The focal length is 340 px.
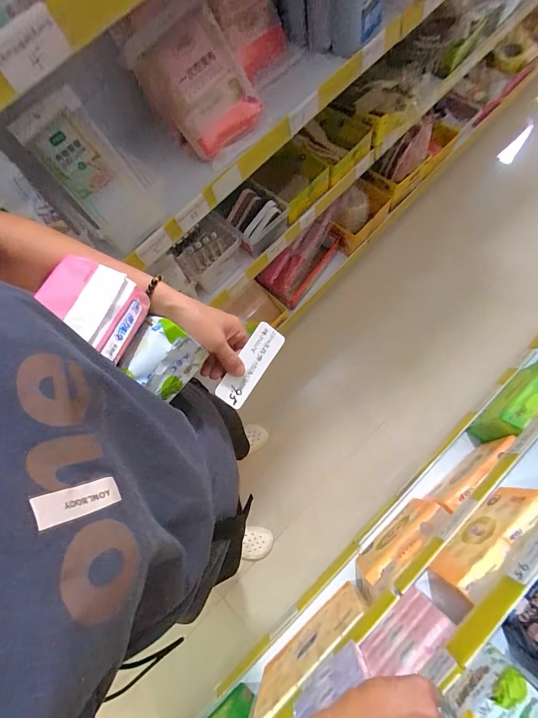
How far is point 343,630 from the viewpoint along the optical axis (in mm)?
777

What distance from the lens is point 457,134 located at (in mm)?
1534

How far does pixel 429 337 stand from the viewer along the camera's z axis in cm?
213.8

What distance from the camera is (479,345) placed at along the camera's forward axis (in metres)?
1.98

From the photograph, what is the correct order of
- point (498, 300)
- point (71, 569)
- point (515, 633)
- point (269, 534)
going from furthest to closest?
point (498, 300)
point (269, 534)
point (515, 633)
point (71, 569)

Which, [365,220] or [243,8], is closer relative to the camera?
[243,8]

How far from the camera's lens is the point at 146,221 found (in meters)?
0.63

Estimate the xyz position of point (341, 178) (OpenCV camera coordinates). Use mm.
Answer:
(209, -543, 1065)

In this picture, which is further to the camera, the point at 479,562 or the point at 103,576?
the point at 479,562

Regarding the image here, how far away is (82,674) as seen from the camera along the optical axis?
15.5 cm

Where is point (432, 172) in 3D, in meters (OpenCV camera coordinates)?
(0.695, -0.805, 1.553)

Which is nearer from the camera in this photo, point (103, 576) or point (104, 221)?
point (103, 576)

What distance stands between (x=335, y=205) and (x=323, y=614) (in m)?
1.36

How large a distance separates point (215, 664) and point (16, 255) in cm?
124.4

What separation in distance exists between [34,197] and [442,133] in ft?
5.46

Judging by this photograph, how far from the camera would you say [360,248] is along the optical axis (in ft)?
4.72

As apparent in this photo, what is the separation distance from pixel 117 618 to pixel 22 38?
52.1 centimetres

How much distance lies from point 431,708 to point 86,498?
46.6cm

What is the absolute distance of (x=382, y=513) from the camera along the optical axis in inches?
44.21

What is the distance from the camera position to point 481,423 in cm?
111.2

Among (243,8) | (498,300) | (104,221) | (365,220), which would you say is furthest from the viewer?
(498,300)

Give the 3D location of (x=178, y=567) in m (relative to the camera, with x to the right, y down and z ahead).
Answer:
(-0.080, 0.180, 0.287)

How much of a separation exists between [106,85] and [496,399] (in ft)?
4.34
